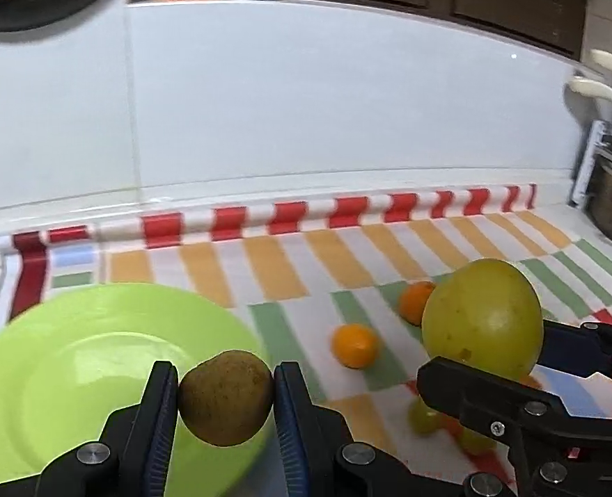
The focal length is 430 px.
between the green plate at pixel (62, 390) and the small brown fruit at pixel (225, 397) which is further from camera the green plate
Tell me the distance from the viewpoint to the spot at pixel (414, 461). 25.1 cm
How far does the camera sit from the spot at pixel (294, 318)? 35.8 cm
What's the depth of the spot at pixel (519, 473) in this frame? 9.5 cm
